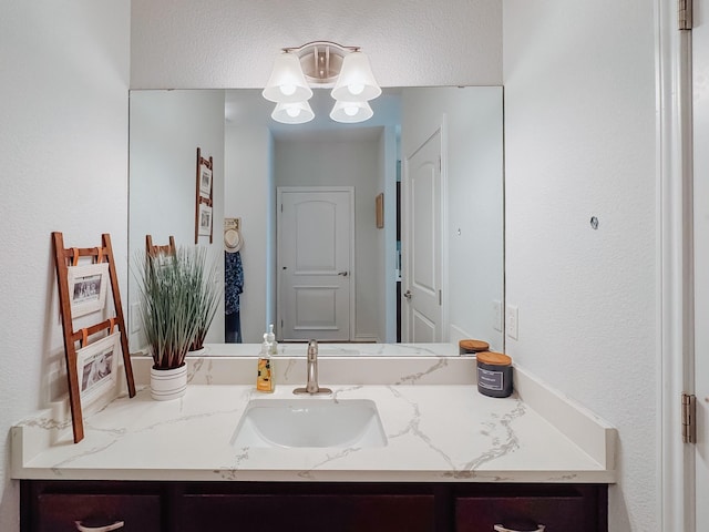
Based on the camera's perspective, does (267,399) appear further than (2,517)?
Yes

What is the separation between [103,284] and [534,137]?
142 cm

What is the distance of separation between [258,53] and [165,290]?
933mm

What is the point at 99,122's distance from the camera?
1210mm

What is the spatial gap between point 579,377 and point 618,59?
741 millimetres

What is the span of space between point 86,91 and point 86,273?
55cm

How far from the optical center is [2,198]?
2.76ft

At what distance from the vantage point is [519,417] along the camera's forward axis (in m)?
1.11

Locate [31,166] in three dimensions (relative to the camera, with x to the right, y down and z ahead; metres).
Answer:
(-0.78, -0.24, 0.92)

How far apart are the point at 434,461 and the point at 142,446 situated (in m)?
0.71

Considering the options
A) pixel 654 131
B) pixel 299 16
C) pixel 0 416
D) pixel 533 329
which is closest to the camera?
pixel 654 131

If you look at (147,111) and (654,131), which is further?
(147,111)

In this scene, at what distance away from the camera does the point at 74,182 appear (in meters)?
1.08

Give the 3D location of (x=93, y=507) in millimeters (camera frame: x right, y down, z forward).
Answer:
(-589, 544, 856)

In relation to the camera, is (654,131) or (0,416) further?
(0,416)

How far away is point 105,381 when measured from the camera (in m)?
1.16

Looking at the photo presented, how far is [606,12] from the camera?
855 millimetres

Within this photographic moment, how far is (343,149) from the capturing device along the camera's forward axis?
5.08ft

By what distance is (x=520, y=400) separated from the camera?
1230 mm

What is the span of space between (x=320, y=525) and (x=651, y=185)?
0.99m

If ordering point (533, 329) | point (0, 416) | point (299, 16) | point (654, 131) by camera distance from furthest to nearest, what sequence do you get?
point (299, 16) > point (533, 329) > point (0, 416) > point (654, 131)

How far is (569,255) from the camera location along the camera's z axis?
984mm

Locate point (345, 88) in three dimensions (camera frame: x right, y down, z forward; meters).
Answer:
(-0.03, -0.64, 1.36)
